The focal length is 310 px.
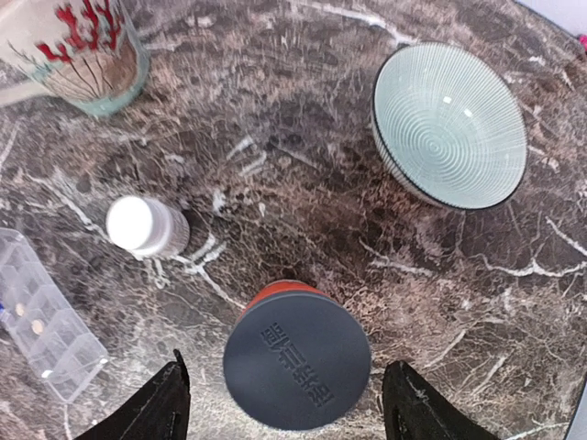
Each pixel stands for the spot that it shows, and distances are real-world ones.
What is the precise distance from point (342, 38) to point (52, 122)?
0.266 meters

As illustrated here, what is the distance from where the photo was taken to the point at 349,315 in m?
0.100

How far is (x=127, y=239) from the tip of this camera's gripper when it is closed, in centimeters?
10.8

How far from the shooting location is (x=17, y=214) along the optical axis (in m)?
0.211

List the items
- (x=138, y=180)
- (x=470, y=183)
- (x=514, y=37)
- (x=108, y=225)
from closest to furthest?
(x=108, y=225) < (x=470, y=183) < (x=138, y=180) < (x=514, y=37)

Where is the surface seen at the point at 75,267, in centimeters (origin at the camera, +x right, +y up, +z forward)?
(-16.3, -3.6, 20.6)

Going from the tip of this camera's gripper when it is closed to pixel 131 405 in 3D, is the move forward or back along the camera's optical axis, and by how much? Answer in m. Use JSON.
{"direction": "back", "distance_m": 0.029}

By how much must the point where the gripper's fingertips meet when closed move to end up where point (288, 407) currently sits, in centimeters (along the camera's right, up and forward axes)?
(0.1, -1.2, 0.1)

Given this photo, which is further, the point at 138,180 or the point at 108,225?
the point at 138,180

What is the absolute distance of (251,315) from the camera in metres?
0.100

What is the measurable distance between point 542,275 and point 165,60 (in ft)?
1.225

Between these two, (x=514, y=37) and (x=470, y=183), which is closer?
(x=470, y=183)

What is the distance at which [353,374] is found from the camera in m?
0.097

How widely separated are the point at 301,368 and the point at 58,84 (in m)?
0.217

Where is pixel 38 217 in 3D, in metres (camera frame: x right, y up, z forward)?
(-0.210, 0.003, 0.211)

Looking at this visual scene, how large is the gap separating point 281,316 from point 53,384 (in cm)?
24.0

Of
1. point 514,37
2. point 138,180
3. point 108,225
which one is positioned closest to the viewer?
point 108,225

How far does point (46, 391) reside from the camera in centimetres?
19.1

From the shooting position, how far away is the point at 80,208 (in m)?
0.212

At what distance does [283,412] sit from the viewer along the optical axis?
0.309 feet

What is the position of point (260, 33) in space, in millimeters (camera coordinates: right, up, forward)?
(-21, 157, 231)

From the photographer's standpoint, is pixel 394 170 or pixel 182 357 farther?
pixel 182 357

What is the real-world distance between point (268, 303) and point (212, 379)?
136 millimetres

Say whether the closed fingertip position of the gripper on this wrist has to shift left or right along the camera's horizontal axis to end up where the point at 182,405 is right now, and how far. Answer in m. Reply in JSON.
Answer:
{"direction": "left", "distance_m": 0.035}

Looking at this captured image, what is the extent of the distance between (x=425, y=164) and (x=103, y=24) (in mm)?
231

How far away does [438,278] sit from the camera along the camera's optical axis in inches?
8.17

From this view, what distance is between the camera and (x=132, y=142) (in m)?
0.219
